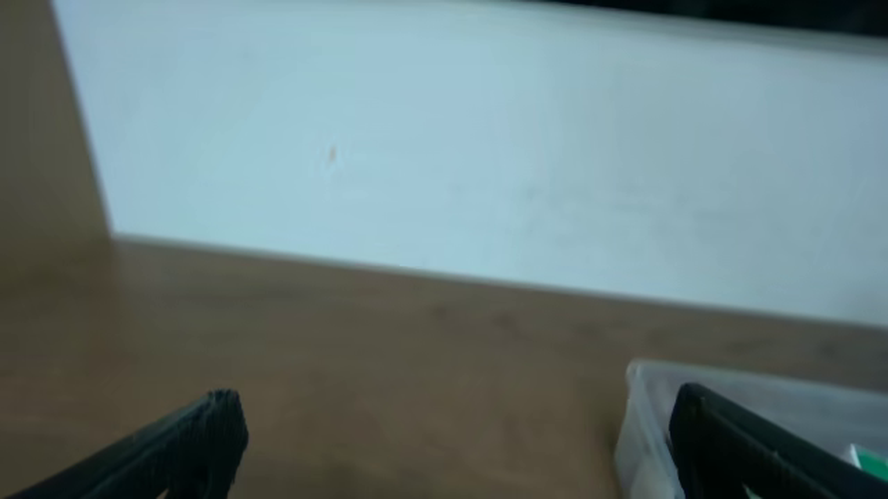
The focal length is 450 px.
**Project the fingertip-to-container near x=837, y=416 vector onto the approach axis: how long is it? Roughly is fine.**
Roughly 202 mm ahead of the tips.

**How far do the fingertips need to slide left or right to match up with the container? Roughly is fine.**
From here, 324 mm right.

